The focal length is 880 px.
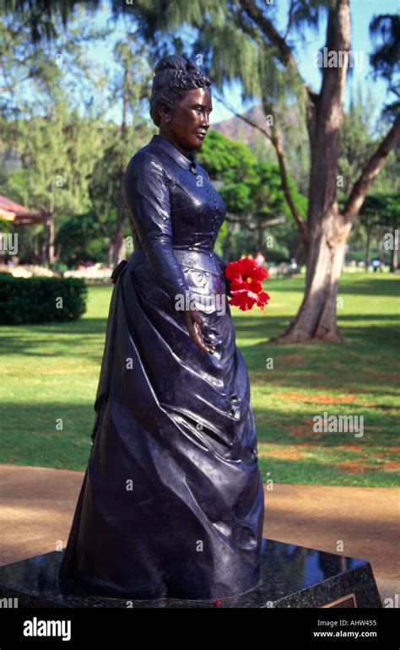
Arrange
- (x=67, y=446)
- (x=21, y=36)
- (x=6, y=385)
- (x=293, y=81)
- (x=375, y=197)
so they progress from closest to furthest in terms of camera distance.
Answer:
(x=67, y=446) < (x=6, y=385) < (x=293, y=81) < (x=21, y=36) < (x=375, y=197)

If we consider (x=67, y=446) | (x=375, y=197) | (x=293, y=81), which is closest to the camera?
(x=67, y=446)

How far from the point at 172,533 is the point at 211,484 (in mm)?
249

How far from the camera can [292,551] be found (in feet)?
13.6

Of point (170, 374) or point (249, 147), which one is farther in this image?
point (249, 147)

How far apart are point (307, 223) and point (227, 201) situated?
87.9 feet

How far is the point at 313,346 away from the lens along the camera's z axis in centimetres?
1568

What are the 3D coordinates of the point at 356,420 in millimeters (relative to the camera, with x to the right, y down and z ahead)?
(1706, 1044, 9586)

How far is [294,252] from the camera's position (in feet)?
214

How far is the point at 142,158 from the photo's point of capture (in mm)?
3715

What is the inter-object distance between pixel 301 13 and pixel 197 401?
12.3 m

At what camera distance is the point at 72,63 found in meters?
26.7

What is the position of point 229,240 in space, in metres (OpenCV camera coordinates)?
(1.74, -5.08, 52.72)

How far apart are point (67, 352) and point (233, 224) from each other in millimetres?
43069

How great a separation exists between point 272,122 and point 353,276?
3271cm

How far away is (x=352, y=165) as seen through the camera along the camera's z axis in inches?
2154

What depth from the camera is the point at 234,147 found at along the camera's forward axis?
4459cm

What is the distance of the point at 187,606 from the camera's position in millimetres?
3494

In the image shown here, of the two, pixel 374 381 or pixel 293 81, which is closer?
pixel 374 381

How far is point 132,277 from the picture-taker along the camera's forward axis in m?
3.73

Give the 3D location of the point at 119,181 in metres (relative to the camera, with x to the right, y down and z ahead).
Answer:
(-3.59, -6.37, 39.16)

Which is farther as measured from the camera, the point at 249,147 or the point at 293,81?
the point at 249,147

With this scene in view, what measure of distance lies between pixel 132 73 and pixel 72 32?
26.7 ft
